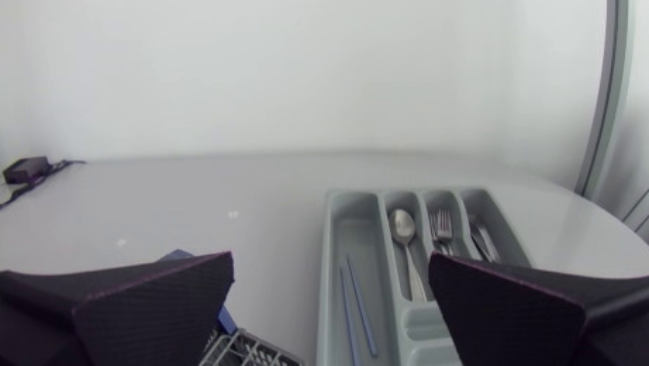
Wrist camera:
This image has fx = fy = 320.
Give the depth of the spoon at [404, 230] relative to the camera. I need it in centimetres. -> 49
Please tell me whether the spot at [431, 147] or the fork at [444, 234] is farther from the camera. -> spot at [431, 147]
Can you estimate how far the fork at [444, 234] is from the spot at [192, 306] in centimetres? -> 47
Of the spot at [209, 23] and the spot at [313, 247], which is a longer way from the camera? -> spot at [209, 23]
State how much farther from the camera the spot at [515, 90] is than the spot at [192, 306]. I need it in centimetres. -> 62
